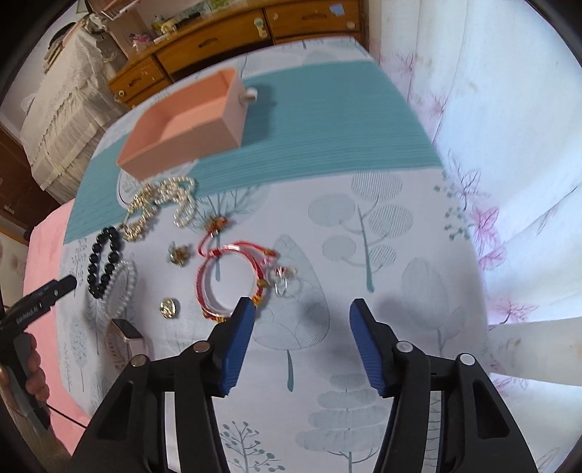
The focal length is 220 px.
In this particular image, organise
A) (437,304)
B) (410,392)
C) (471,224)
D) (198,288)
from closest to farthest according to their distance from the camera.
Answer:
1. (410,392)
2. (437,304)
3. (198,288)
4. (471,224)

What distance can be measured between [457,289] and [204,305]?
0.204 metres

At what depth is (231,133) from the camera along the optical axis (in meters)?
0.198

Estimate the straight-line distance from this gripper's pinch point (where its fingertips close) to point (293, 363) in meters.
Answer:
0.050

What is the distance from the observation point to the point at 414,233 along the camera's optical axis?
0.160 meters

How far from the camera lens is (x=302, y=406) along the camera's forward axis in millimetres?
137

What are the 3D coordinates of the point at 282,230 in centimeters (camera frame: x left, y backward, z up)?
(1.5, -18.1, 1.6)

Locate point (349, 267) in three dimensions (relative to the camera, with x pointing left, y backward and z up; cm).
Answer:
(-3.6, -16.2, -1.3)

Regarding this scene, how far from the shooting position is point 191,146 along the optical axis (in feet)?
0.675

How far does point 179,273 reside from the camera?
18.8cm

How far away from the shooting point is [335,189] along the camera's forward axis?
18.3cm

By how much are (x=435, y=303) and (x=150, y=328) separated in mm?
258

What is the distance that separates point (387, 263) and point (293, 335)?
0.285 ft

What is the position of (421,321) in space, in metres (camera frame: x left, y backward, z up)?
(-0.088, -0.140, -0.052)

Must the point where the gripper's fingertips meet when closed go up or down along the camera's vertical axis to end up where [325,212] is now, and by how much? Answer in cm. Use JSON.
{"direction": "up", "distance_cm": 6.7}

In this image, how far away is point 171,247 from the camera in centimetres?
19.8

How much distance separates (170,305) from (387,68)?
72.6 cm

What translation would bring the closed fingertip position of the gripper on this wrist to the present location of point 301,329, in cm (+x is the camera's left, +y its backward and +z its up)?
(0.0, -2.5, -2.1)

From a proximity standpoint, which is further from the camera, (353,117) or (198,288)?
(353,117)

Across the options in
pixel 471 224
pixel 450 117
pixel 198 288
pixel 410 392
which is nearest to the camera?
pixel 410 392

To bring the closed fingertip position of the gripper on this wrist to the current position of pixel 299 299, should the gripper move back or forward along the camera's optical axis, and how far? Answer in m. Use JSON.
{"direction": "forward", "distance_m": 0.032}

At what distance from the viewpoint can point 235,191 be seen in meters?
0.202

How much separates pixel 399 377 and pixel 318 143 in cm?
20.6

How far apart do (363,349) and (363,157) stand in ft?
0.544

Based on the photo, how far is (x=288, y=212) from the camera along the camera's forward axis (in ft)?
0.607

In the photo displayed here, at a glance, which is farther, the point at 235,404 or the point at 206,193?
the point at 206,193

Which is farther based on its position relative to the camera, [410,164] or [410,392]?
[410,164]
